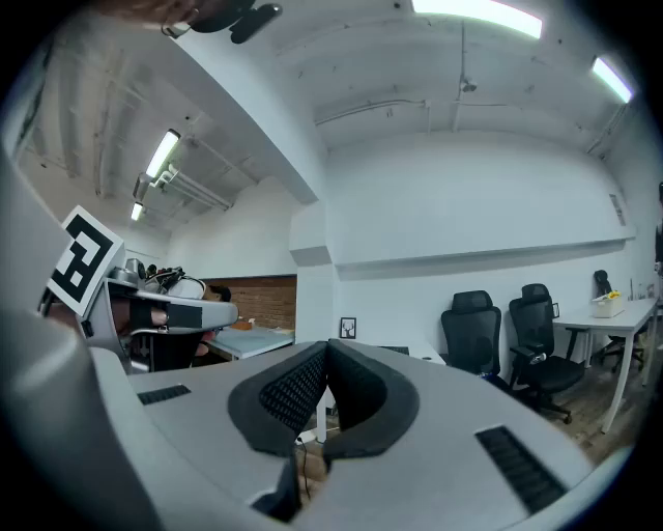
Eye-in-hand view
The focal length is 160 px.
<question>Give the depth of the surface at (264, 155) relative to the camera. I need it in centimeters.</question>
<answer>100.3 cm</answer>
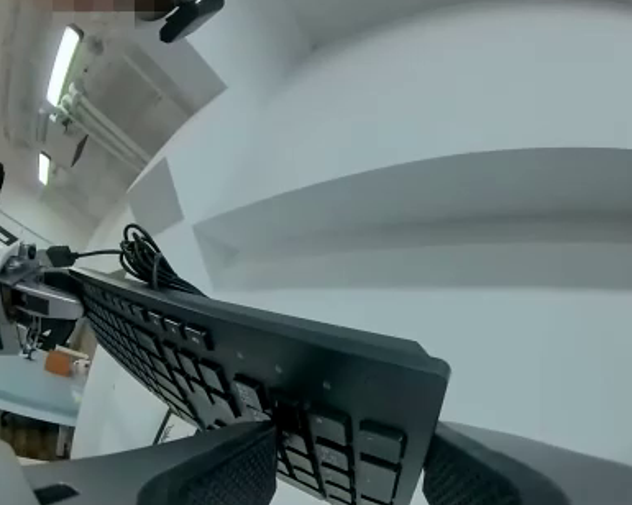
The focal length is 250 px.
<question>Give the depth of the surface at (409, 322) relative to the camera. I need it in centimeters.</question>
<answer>40.1 cm</answer>
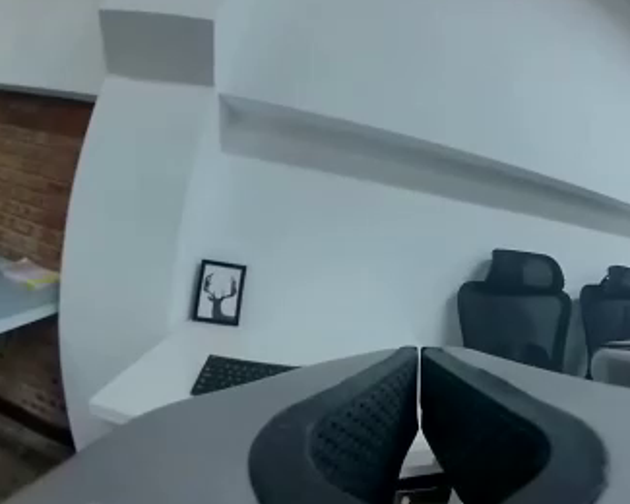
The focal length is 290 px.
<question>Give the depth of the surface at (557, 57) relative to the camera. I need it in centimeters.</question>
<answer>82.6 cm</answer>
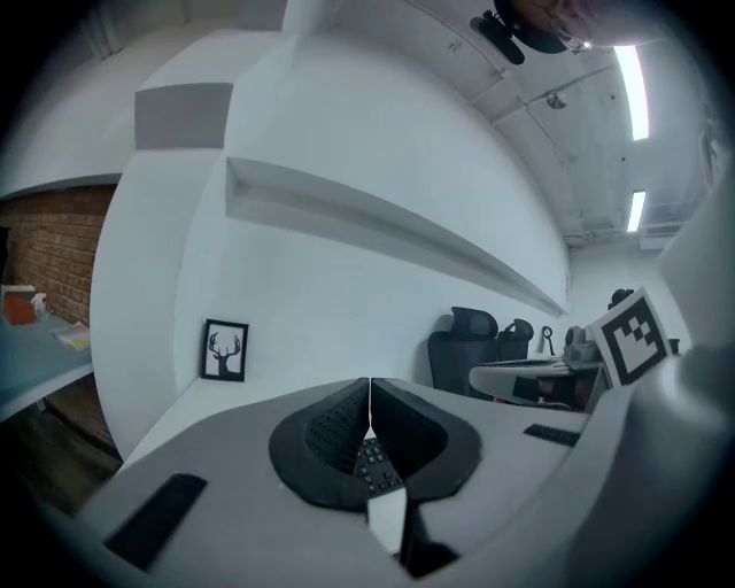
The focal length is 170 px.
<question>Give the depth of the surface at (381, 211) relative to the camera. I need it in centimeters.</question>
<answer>67.8 cm</answer>
